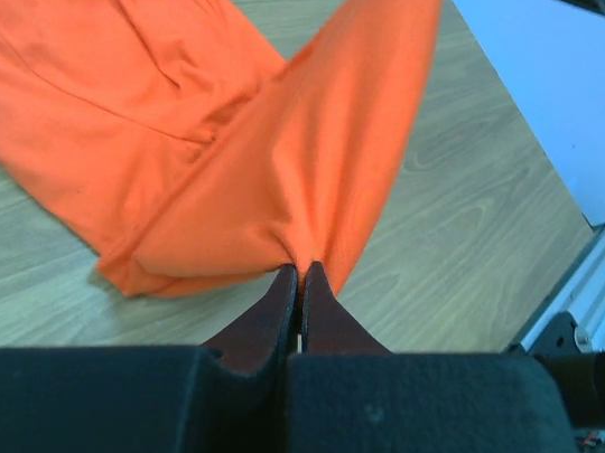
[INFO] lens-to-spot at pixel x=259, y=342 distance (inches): 3.2
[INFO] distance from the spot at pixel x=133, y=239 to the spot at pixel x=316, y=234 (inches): 5.2
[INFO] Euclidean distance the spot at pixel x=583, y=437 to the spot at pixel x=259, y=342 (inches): 17.8
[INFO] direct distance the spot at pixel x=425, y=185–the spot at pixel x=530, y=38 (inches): 12.2
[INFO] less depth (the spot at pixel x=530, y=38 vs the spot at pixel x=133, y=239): spot at pixel x=133, y=239
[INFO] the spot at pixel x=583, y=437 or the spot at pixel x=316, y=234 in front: spot at pixel x=316, y=234
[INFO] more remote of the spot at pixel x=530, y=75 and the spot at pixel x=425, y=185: spot at pixel x=530, y=75
